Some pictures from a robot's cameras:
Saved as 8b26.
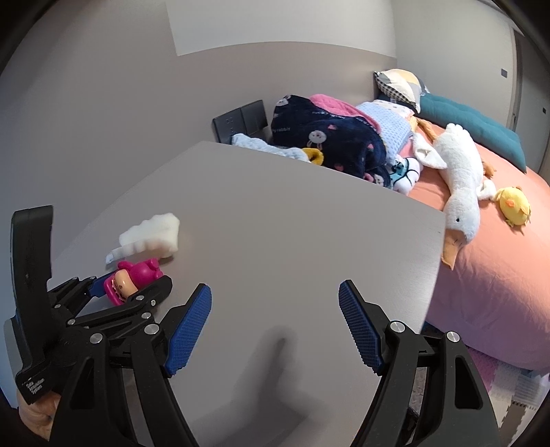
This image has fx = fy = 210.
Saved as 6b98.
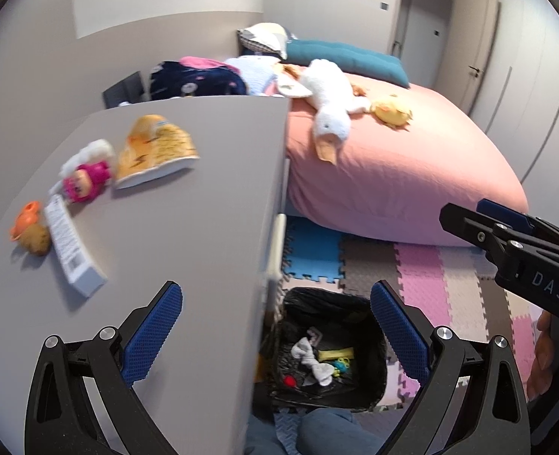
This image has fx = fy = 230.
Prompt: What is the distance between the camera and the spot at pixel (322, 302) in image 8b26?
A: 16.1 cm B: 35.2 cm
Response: A

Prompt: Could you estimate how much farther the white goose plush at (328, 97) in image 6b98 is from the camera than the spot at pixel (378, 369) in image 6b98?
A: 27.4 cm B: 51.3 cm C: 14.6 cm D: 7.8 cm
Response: A

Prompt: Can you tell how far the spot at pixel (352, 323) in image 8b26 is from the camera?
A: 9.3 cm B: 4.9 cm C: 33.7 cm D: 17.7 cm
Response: A

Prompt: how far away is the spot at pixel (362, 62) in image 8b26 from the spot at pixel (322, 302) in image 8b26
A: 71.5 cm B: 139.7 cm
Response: B

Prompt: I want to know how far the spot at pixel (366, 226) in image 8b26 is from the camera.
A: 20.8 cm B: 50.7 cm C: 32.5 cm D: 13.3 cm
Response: A

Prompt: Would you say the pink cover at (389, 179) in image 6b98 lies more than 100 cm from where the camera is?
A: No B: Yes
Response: A

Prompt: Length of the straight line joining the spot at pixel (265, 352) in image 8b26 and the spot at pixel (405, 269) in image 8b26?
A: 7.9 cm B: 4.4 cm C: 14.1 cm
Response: C

